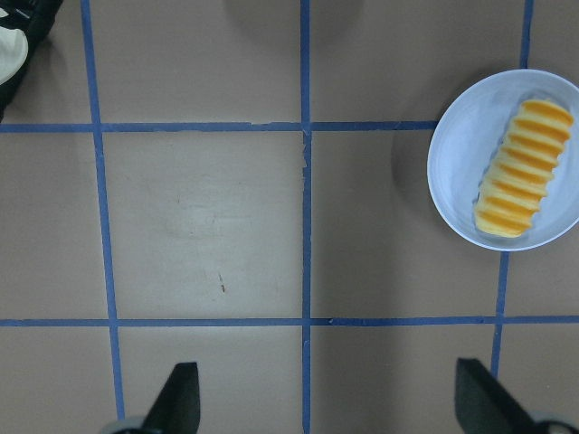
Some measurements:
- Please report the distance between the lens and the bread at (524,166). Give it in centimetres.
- 44.5 centimetres
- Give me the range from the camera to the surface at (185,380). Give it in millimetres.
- 130 millimetres
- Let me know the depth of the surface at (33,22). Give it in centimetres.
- 43.0 centimetres
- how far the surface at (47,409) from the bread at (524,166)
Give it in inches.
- 25.8 inches
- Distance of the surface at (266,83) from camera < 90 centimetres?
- Yes
